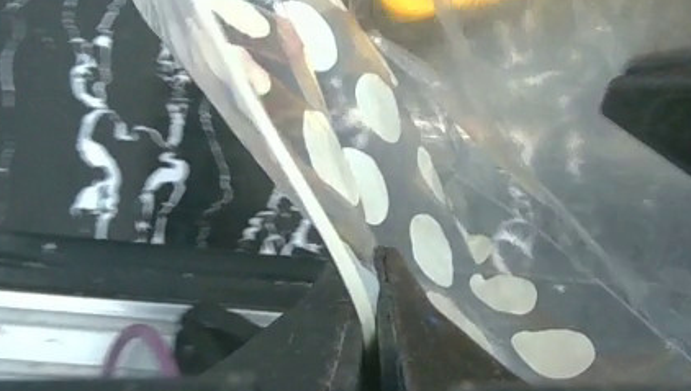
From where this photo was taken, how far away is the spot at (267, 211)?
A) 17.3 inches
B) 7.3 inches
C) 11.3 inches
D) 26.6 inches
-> A
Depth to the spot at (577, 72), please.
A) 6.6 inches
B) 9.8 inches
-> A
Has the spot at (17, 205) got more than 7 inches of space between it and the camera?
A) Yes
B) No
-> A
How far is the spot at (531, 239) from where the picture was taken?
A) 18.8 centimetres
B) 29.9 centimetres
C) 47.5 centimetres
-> A
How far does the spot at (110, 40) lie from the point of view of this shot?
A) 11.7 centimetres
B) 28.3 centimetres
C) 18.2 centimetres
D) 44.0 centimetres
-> D
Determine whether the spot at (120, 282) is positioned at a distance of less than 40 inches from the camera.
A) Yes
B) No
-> A
